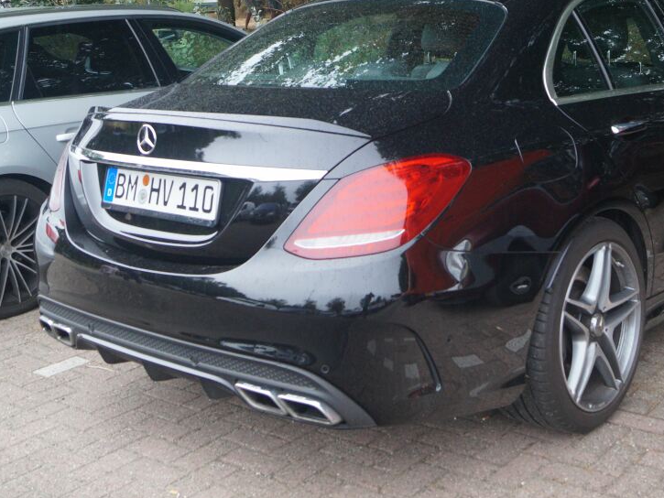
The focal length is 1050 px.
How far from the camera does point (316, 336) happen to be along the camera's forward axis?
117 inches

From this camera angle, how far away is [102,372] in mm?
4703

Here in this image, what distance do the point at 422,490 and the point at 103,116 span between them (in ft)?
5.62

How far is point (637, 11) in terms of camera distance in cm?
427

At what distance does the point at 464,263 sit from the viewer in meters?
3.08

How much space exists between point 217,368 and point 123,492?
0.68m

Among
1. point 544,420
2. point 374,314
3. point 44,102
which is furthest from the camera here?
point 44,102

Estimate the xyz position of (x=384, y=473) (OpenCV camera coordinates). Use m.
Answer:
(0.18, 0.76, 3.55)

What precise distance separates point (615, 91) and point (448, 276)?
4.23ft

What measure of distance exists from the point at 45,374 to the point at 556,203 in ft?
8.26

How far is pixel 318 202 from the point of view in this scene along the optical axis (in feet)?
9.88

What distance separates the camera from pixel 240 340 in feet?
10.2

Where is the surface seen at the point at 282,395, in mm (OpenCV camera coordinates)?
(-141, 424, 3054)

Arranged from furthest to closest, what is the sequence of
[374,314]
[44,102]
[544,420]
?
[44,102] → [544,420] → [374,314]

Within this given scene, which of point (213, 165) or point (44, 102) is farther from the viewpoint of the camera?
point (44, 102)

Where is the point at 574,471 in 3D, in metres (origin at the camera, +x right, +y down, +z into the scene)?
(0.81, 0.74, 3.45)

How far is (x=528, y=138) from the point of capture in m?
3.36

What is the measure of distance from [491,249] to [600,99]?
0.97 m

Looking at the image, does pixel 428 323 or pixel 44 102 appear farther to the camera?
pixel 44 102

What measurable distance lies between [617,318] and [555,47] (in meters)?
1.01

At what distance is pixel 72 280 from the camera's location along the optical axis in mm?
3627

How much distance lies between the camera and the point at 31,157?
5609 millimetres
